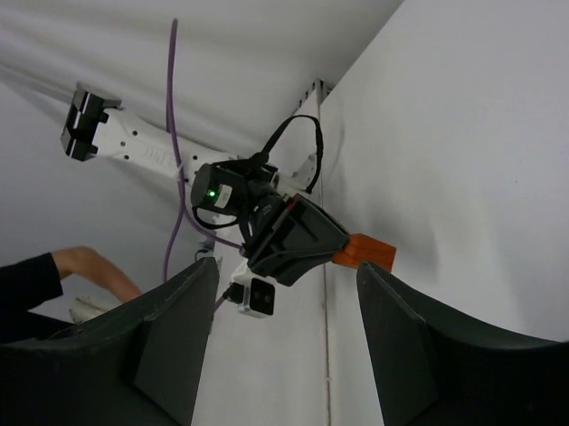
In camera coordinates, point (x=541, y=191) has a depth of 29.9 cm.
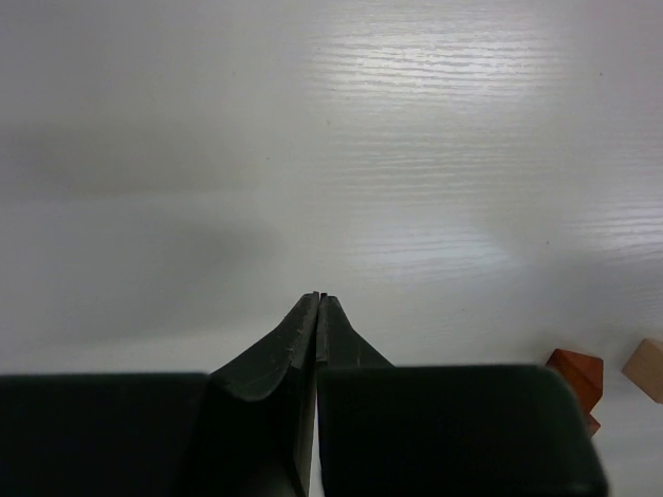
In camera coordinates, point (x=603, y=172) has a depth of 21.4 cm.
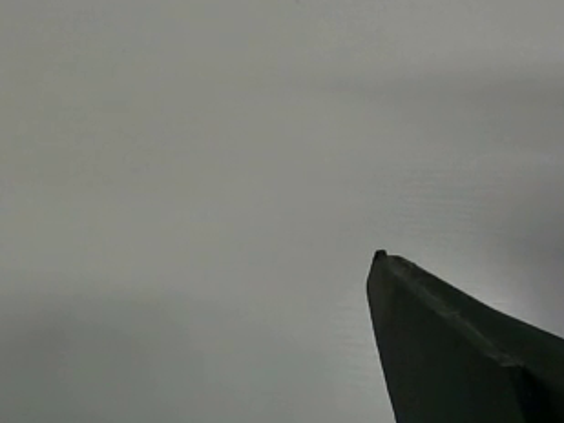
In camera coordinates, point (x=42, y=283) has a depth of 36.1 cm.
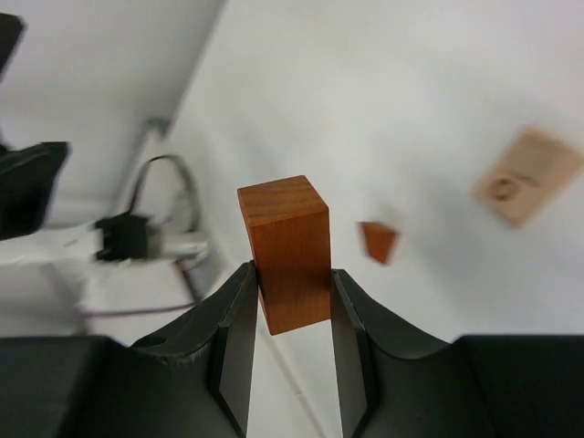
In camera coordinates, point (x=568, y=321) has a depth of 28.2 cm.
